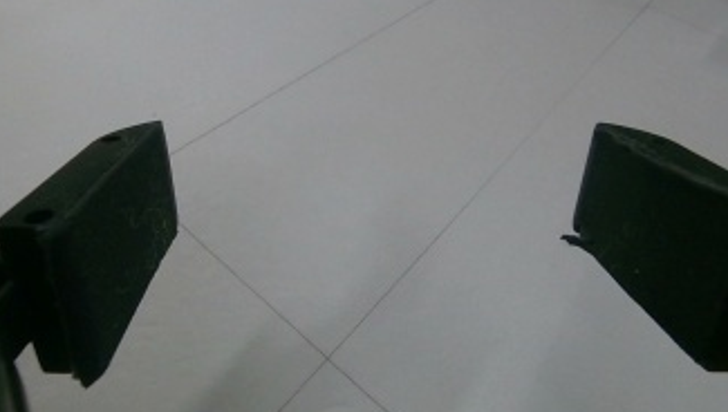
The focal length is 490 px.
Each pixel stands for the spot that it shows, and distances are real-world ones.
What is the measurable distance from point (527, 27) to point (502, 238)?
0.501 ft

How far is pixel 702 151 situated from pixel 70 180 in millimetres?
247

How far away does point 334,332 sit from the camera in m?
0.14

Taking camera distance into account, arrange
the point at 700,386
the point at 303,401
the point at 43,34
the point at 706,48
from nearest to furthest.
the point at 303,401 → the point at 700,386 → the point at 43,34 → the point at 706,48

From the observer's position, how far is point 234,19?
22.7 centimetres

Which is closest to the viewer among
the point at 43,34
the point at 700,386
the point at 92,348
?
the point at 92,348

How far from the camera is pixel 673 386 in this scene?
145mm

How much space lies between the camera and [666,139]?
88 millimetres

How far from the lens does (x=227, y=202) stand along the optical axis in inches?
6.23

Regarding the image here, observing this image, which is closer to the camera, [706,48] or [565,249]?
[565,249]

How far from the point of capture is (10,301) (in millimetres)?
63

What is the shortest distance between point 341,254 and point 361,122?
0.07 m

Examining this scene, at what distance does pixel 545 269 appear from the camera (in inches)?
6.46

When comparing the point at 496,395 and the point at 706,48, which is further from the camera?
the point at 706,48

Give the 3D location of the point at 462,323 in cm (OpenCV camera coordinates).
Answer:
(2.9, 3.5, 14.6)

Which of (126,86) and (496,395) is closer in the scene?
(496,395)

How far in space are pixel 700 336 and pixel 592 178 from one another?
33 mm

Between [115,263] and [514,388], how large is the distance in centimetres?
10.8

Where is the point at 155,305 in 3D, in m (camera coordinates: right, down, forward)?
(-0.057, 0.027, 0.132)

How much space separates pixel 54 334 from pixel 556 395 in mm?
124

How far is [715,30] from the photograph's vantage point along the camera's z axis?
303mm

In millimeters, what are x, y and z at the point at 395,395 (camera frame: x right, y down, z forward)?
(8, 49, 129)

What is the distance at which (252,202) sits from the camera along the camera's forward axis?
0.525ft
